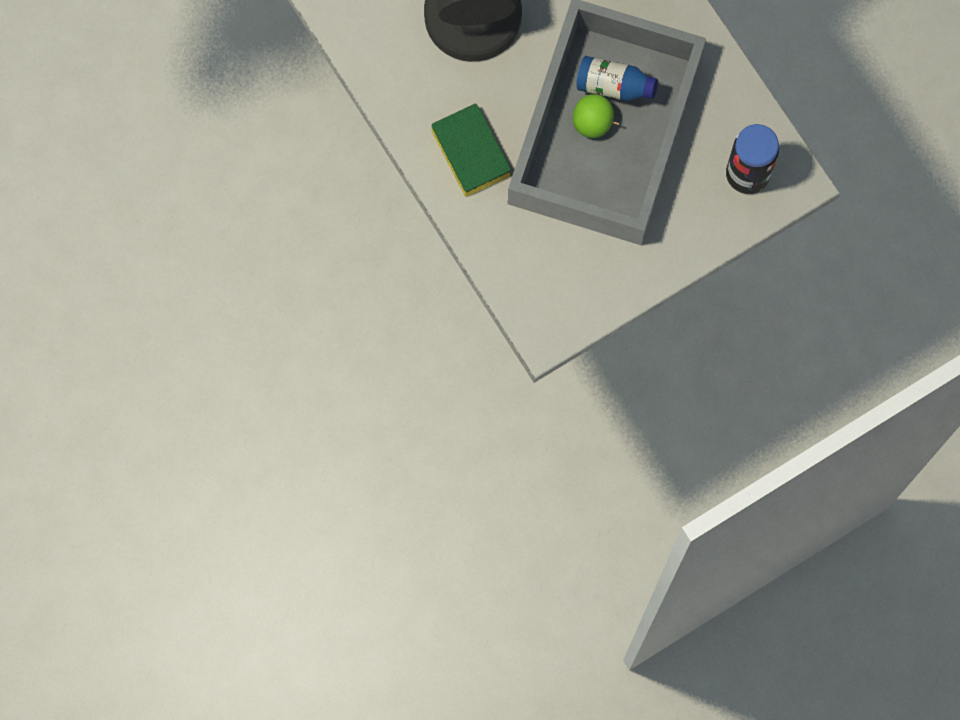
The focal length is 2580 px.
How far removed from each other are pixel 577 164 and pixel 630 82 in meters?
0.144

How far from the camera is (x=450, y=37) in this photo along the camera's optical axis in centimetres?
372.0

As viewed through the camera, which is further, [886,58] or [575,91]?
[886,58]

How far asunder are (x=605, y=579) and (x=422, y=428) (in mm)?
416

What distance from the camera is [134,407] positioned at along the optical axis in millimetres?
4546

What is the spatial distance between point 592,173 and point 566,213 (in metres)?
0.091

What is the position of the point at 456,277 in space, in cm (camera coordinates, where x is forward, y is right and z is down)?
(460.1, -4.2, -14.7)

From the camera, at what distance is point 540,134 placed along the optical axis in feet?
12.184

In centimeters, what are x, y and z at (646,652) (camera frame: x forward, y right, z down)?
(429.7, 27.7, 48.7)

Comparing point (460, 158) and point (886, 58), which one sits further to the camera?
point (886, 58)

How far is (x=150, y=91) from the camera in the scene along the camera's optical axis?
15.363ft

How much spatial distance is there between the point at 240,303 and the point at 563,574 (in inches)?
29.49

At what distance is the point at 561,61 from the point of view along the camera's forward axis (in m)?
3.679

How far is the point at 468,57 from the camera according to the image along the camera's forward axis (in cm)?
372.7

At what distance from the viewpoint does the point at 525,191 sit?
362.4cm

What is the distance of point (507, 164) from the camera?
12.075ft

